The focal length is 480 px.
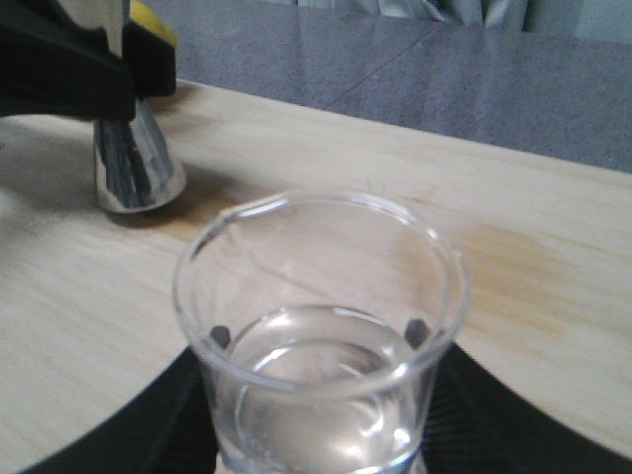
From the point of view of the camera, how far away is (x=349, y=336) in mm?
148

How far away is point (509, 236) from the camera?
0.203 metres

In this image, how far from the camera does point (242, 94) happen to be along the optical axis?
338 millimetres

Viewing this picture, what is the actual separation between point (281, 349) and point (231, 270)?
0.042 m

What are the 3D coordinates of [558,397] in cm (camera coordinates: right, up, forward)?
(6.9, -4.6, 14.1)

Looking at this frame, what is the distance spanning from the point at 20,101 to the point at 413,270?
0.527 feet

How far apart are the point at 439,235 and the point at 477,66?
0.958 feet

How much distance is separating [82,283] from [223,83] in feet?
0.884

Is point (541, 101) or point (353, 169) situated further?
point (541, 101)

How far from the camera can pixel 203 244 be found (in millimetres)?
191

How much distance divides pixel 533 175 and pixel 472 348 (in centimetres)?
12.3

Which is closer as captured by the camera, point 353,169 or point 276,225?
point 276,225

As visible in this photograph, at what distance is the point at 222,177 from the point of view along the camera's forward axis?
9.78 inches

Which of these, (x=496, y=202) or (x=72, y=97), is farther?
(x=496, y=202)

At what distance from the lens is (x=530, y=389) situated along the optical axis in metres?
0.143

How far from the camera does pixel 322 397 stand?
124 mm

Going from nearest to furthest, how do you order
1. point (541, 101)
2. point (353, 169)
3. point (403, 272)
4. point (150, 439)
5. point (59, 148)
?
point (150, 439), point (403, 272), point (353, 169), point (59, 148), point (541, 101)

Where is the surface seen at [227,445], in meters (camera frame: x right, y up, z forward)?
(-0.020, -0.047, 0.111)

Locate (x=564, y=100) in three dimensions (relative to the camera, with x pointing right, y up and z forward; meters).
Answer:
(0.188, 0.103, 0.367)

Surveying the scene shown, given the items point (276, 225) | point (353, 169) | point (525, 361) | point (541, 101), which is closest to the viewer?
point (525, 361)

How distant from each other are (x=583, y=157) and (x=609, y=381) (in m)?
0.192

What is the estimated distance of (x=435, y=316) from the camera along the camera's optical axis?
15.8 centimetres

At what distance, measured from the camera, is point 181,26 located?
56.3 centimetres
